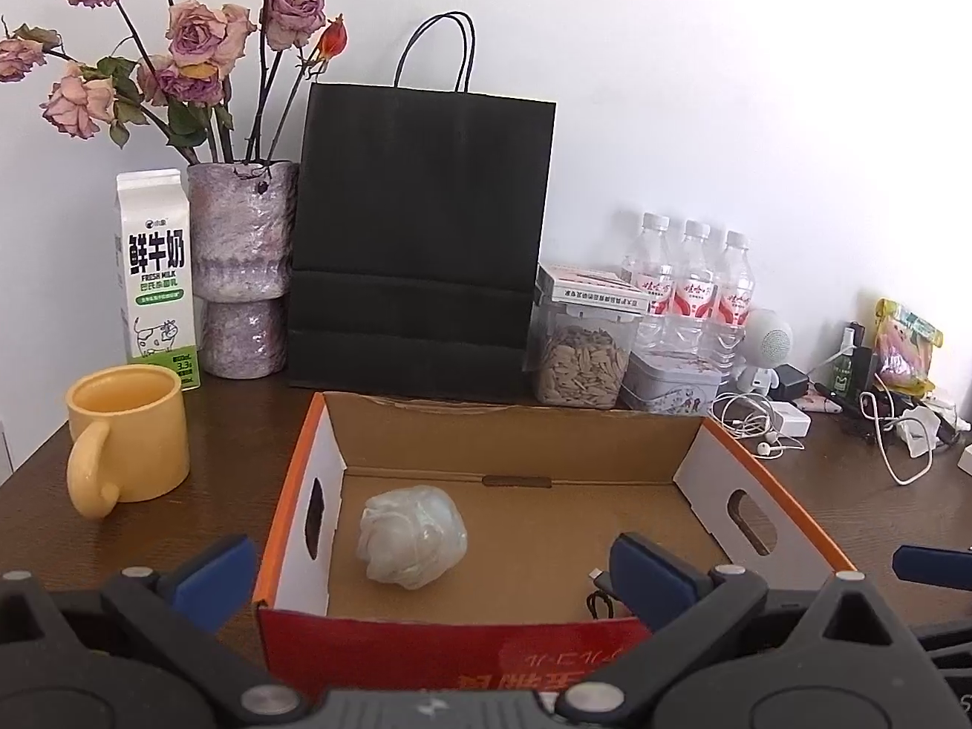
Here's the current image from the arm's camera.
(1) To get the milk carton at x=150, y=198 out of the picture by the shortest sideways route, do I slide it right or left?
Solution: left
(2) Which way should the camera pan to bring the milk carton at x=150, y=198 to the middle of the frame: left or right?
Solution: left
